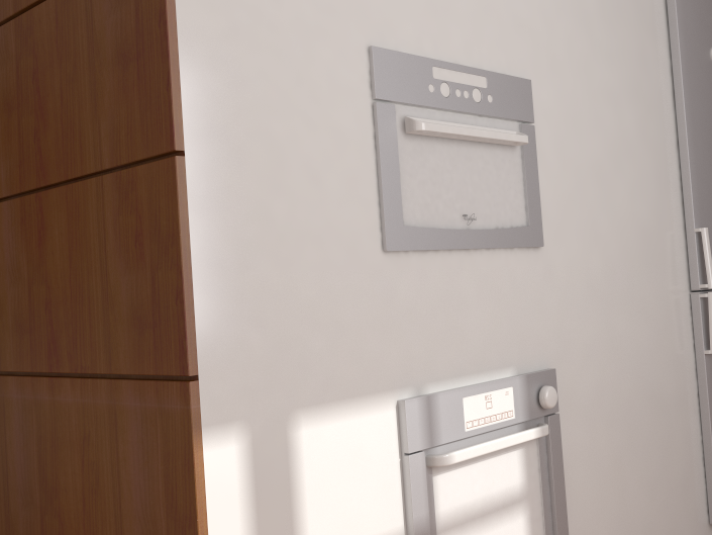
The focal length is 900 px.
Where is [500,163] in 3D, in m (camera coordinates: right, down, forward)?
(0.37, -0.27, 2.27)

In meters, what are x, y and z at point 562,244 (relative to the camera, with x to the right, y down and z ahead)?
(0.57, -0.06, 2.47)

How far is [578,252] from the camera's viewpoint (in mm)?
2521

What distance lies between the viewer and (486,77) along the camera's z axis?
225 centimetres

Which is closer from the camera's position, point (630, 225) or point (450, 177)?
point (450, 177)

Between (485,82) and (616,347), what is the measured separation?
3.03 feet

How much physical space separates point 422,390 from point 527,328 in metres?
0.44

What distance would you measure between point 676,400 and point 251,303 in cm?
174

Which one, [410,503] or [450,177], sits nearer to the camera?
[410,503]

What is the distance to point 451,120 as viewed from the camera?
2.15 metres

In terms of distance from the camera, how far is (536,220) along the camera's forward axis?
2.37 metres

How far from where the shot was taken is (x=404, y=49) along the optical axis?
81.0 inches

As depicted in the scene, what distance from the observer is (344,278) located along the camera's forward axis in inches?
74.0

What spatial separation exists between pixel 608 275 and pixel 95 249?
1.51 metres

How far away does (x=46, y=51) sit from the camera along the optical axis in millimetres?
1944

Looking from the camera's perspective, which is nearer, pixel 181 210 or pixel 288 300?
pixel 181 210

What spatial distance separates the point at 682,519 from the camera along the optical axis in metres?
2.85

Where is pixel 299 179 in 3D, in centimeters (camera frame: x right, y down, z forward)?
(-11, -18, 181)

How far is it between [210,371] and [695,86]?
2165 mm

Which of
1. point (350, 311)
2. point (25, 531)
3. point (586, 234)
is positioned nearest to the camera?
point (350, 311)

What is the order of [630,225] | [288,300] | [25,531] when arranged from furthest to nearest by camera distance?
[630,225], [25,531], [288,300]

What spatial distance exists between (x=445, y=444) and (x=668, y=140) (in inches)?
59.2

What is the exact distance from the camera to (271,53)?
1.78m
